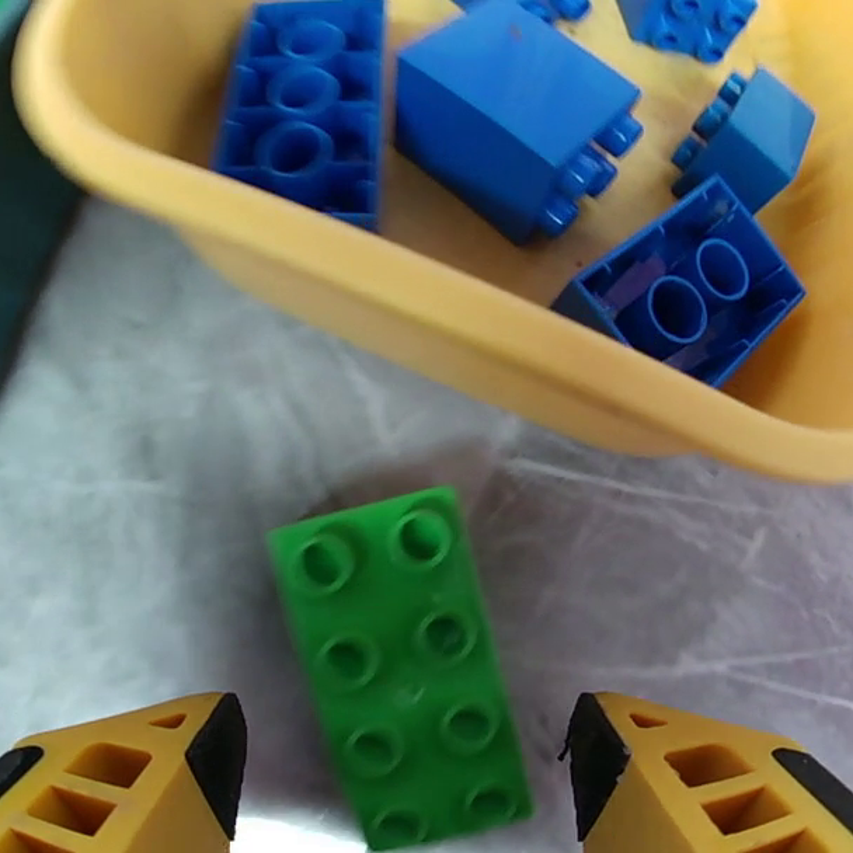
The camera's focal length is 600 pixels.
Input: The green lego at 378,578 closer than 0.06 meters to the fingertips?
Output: Yes
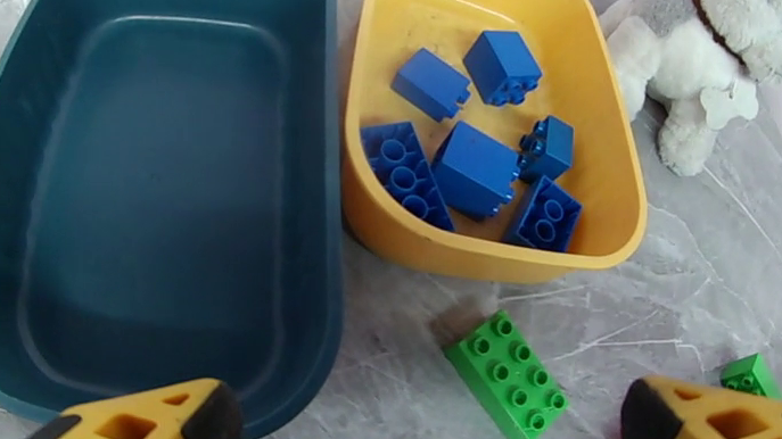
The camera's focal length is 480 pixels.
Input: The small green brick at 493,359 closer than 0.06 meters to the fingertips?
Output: No
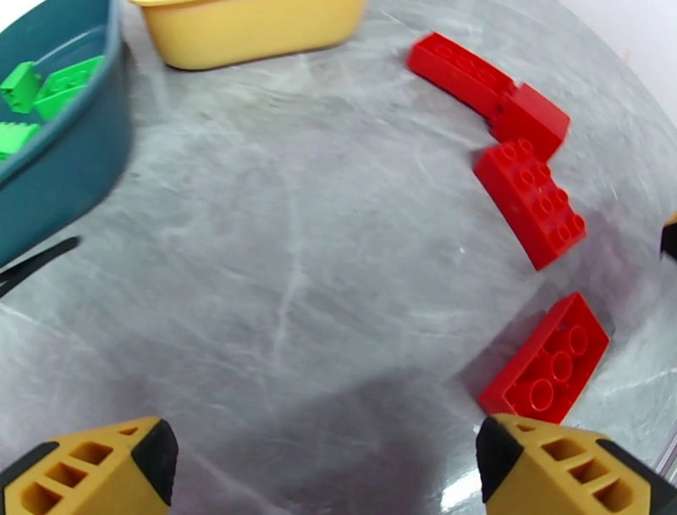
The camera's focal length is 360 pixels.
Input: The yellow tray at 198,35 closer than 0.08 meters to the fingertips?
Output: No
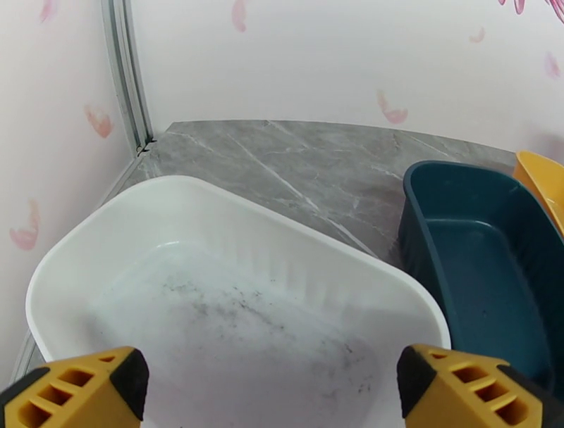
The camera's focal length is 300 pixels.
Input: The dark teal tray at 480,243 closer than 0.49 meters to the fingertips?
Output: Yes
